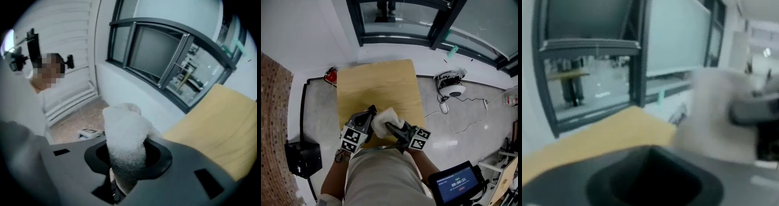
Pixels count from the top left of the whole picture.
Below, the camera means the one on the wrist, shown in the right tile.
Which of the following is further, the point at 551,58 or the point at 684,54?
the point at 684,54

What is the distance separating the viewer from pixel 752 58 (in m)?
3.547

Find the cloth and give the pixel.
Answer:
(714, 115)

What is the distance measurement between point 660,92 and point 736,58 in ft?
7.802

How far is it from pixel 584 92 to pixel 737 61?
11.627 feet

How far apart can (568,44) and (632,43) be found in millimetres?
550

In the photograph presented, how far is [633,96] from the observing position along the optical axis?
4.472ft

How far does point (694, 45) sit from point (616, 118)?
6.011ft

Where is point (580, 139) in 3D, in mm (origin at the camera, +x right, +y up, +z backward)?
(-281, -155, -414)

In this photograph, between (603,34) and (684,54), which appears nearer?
(603,34)

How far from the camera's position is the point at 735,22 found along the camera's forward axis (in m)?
2.029

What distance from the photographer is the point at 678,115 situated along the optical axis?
138.8 cm

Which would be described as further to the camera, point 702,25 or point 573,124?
point 702,25

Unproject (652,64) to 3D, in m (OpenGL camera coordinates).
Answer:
(0.027, 0.457, -1.298)

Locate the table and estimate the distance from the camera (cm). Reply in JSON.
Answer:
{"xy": [598, 139], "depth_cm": 42.6}

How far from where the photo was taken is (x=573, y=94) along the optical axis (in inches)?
62.89

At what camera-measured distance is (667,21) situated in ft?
3.812

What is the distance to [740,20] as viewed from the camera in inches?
94.36

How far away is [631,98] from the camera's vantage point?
140.4 cm
